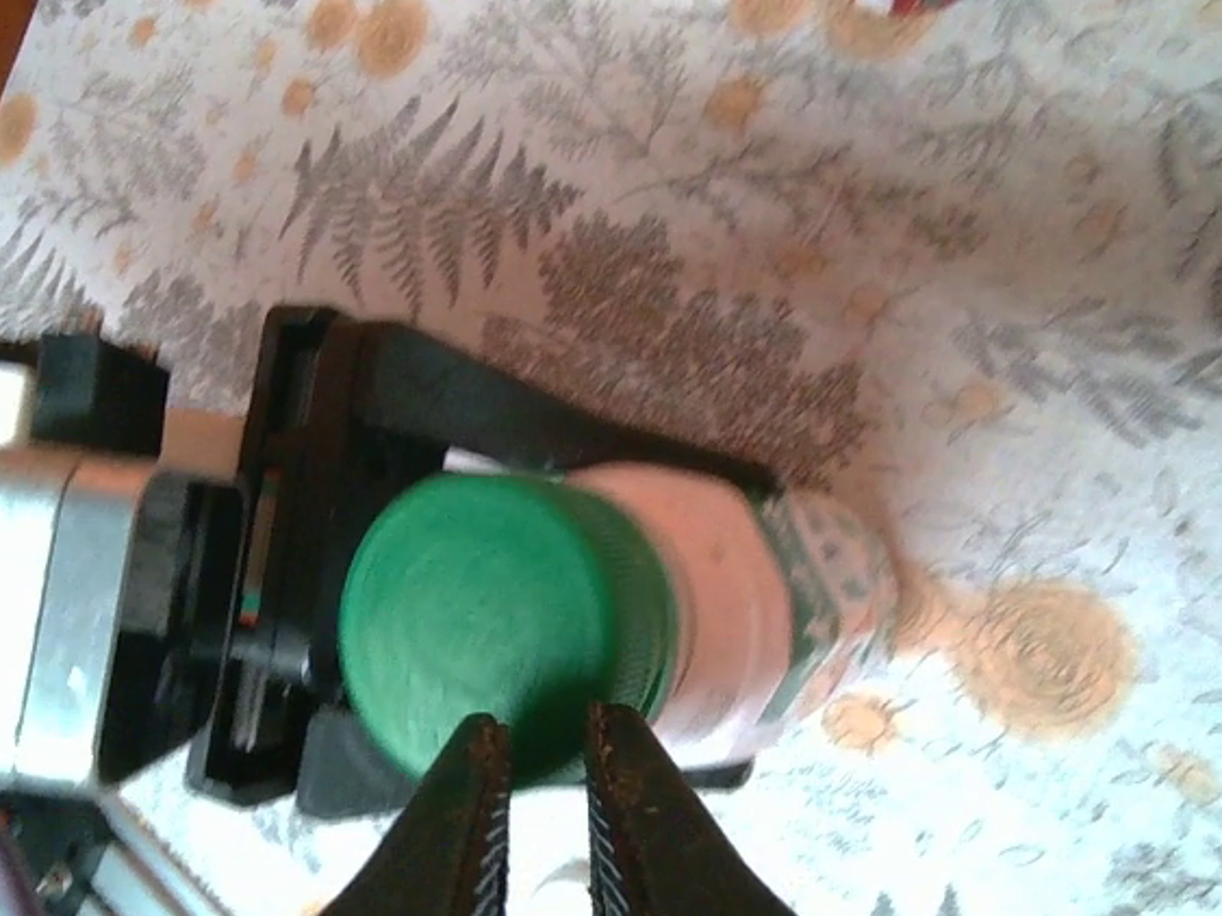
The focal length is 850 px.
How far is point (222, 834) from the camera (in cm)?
37.8
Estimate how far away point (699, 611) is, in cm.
11.4
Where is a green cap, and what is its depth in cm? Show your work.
Pixel: (506, 595)
Endpoints: (340, 615), (675, 643)
Size in the image = √((675 − 340)² + (643 − 615)²) = 336 px
Actual size ≈ 4.2 cm
Distance from the camera = focal length × actual size ÷ size in the image = 850 × 4.2 ÷ 336 = 10.6 cm
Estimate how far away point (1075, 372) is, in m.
0.25
